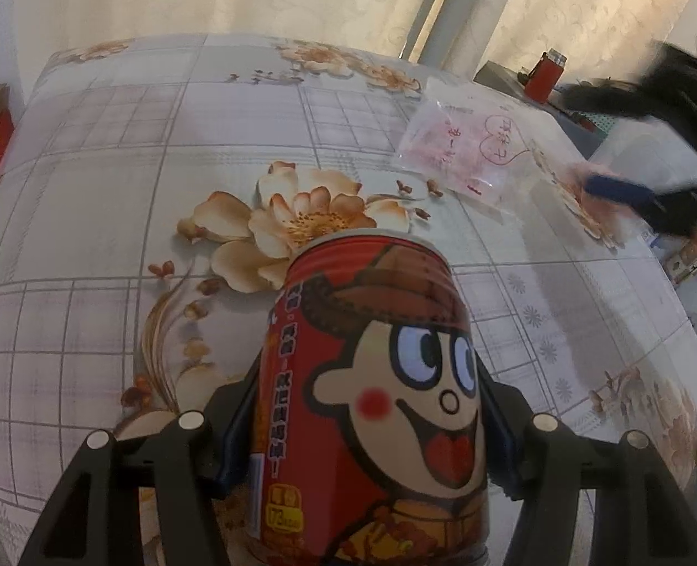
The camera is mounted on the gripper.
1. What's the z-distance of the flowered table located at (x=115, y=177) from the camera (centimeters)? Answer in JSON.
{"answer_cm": 15.6}
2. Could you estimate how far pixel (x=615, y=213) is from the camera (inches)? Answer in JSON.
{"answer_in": 11.1}
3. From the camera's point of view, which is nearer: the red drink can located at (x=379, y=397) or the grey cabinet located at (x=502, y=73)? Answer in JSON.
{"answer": "red drink can"}
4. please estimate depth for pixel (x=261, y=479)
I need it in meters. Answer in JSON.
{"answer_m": 0.062}
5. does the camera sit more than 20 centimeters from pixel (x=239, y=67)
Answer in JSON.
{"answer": true}
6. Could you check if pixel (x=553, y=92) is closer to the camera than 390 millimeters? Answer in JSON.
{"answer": false}
